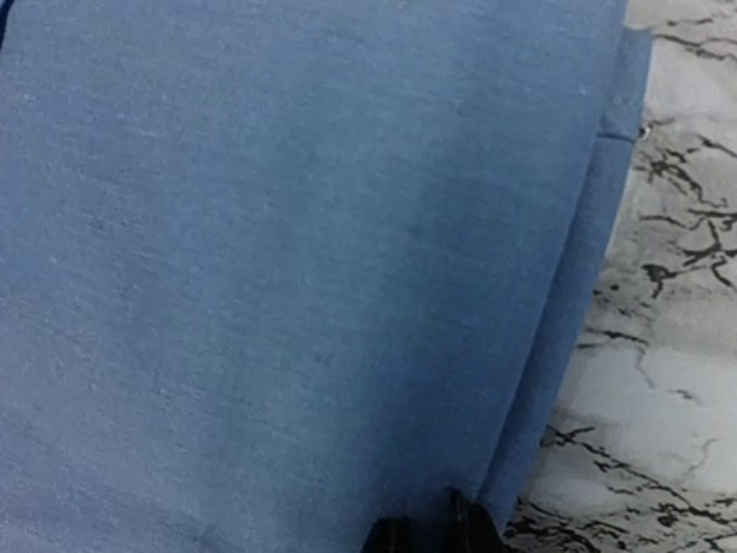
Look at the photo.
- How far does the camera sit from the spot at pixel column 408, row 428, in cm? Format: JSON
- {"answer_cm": 9.6}
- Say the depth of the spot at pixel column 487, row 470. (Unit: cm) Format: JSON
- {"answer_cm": 9.4}
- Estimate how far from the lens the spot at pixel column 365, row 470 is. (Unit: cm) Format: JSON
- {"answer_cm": 9.7}
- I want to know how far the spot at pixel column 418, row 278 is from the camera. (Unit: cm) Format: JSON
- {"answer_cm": 9.5}
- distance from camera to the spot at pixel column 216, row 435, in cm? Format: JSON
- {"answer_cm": 10.3}
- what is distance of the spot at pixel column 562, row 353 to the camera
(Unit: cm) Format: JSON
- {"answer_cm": 9.2}
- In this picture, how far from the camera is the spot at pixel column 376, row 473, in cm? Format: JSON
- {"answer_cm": 9.7}
